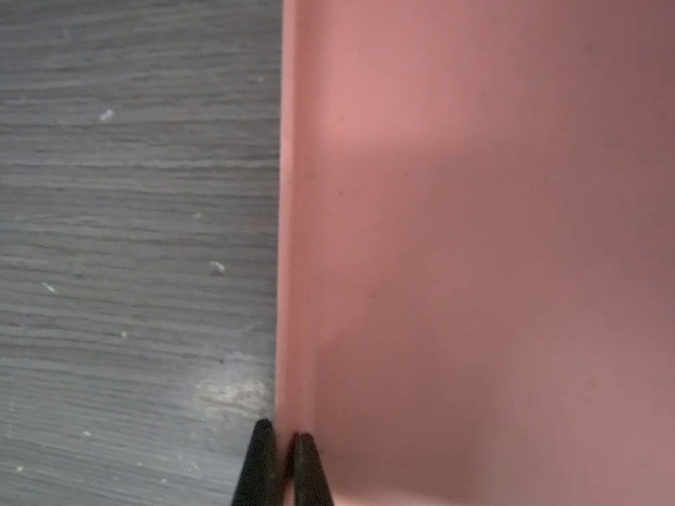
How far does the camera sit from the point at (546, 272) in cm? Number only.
8.4
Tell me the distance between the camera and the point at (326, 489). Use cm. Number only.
7.1
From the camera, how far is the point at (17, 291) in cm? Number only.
9.8
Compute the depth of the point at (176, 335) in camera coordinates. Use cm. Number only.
9.6
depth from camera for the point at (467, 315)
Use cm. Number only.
8.6
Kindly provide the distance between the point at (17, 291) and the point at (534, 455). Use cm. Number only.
15.9
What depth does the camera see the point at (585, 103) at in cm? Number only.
7.9
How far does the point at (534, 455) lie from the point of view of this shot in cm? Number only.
8.9
